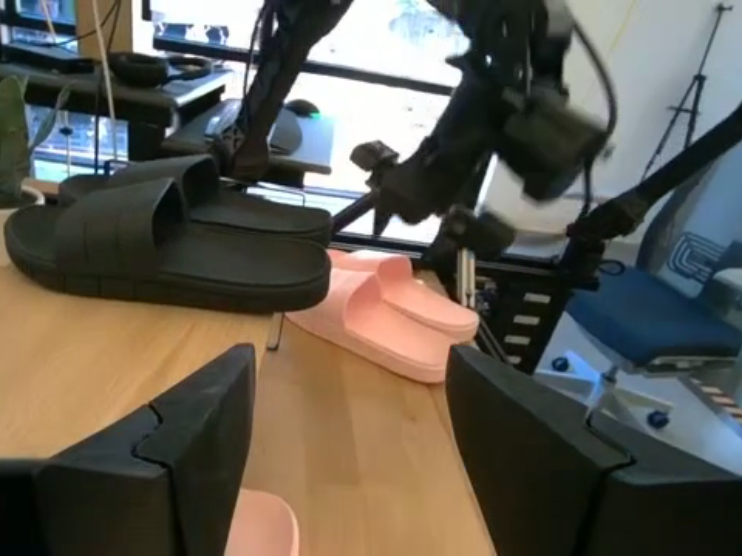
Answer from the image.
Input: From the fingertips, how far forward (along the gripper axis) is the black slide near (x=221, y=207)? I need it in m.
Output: 0.340 metres.
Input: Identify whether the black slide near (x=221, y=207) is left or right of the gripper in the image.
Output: Left.
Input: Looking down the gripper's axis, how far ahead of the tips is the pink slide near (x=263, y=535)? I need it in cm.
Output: 18.0 centimetres.
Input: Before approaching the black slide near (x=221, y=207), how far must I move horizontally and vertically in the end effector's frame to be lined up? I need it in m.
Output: Left: 0.087 metres and down: 0.032 metres.
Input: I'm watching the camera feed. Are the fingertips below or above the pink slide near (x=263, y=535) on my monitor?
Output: Above.
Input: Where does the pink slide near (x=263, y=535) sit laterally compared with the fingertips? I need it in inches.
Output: Left: 1.7 inches.
